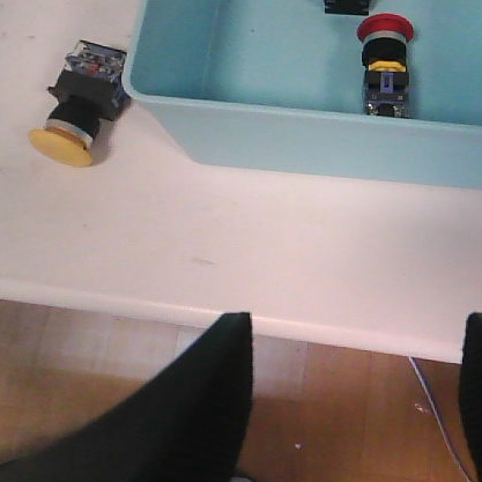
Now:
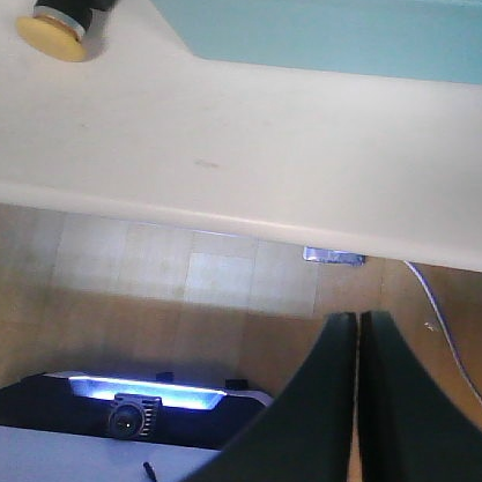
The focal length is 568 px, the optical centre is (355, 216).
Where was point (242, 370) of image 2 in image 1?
hidden
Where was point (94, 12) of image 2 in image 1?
[102, 121]
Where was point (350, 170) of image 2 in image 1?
[337, 267]
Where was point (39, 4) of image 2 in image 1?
[52, 117]
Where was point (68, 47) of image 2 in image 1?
[76, 155]
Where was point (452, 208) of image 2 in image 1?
[434, 304]
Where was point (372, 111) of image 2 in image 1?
[358, 212]
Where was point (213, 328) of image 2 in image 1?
hidden
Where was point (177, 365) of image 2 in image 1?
hidden
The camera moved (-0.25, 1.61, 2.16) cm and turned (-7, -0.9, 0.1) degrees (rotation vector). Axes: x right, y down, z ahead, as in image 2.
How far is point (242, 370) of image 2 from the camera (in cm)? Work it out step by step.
In image 1: hidden, so can't triangulate
Estimated depth ≈ 105.0 cm
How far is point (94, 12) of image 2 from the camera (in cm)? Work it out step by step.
In image 1: (102, 121)
Lens distortion: small
With the camera's turn undone = (102, 121) rotated by (7, 0.9, -0.1) degrees = (105, 49)
Disparity in y = 49 - 12 = 37 px
Pixels from centre = 49 - 216 = -167 px
Depth = (focal length * move down - pixels from centre * move ahead) / disparity = (568 * 1.61 - (-167) * 2.16) / 37 = (914.48 - (-360.72)) / 37 = 1275.2 / 37 = 34.5 cm
